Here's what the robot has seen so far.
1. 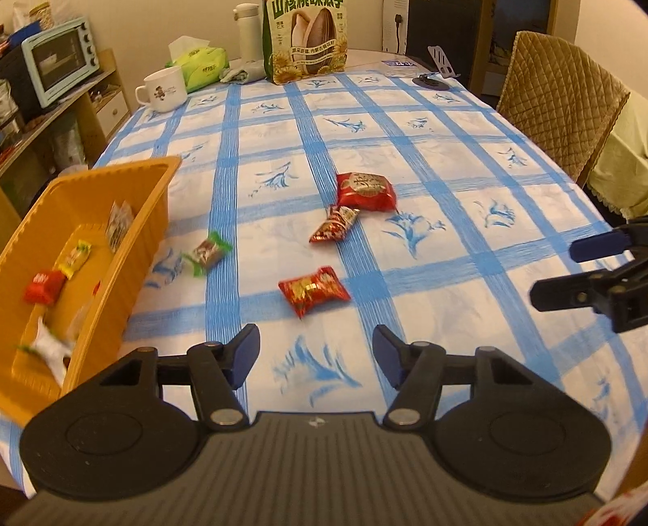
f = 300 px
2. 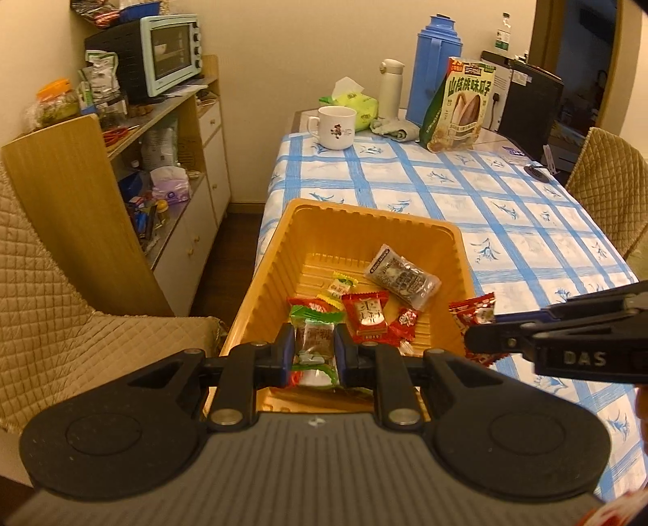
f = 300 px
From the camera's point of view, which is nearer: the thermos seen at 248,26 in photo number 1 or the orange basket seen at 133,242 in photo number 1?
the orange basket
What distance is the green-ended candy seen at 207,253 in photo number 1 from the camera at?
25.1 cm
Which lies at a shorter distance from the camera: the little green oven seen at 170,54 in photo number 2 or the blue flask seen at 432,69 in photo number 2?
the blue flask
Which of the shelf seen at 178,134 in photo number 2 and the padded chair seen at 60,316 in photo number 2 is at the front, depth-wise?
the padded chair
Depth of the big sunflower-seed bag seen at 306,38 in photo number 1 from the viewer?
49.9 cm
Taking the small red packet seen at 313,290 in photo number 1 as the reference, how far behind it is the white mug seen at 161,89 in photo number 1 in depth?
23.8 cm
